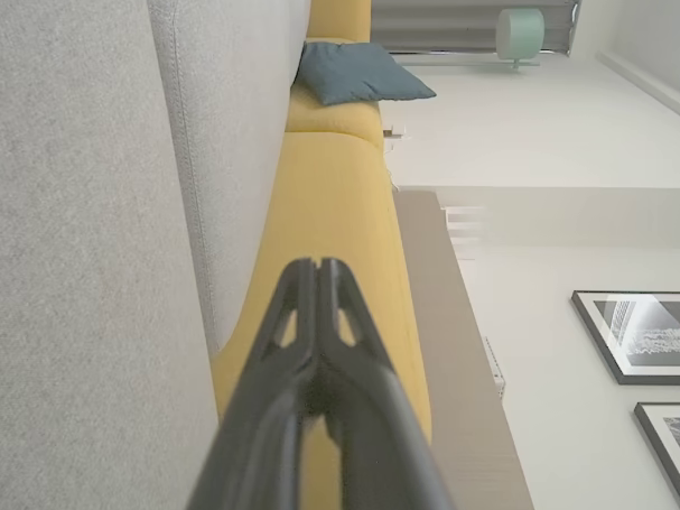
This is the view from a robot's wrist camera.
Q: How far off is the point at (x=317, y=47) from whoever took this picture (feet)? Format: JSON
A: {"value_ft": 6.8}
Q: Let me check the distance from the point at (x=635, y=219) to the point at (x=323, y=219). (in feet) Format: JSON
A: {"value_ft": 5.0}
Q: Work out how far the point at (x=635, y=219) is from the camera's viewpoint. (in feet) Format: JSON
A: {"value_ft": 7.3}
Q: How far off is the point at (x=203, y=367) from whoever took this picture (feet)? Format: JSON
A: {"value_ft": 1.7}
Q: Of the point at (x=323, y=219) and the point at (x=631, y=70), which sits deeper in the scene? Format: JSON
A: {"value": "point at (x=631, y=70)"}
Q: More than 2 ft between the camera and the point at (x=90, y=409)? Format: JSON
A: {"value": false}
